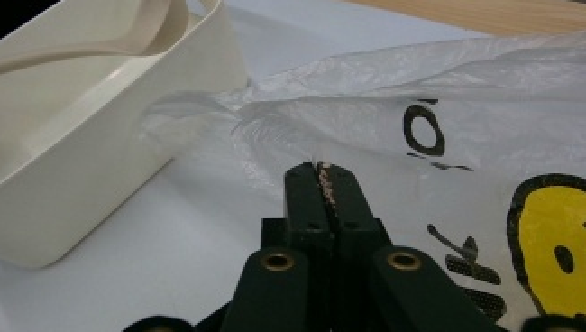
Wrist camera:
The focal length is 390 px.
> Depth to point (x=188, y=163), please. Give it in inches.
13.3 inches
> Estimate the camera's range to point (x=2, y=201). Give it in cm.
24.3 centimeters
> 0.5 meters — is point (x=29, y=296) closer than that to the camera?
yes
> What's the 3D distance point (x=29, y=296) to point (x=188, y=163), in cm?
15.9 centimeters
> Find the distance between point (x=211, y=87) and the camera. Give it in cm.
33.2 centimeters
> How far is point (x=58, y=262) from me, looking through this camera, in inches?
12.1 inches
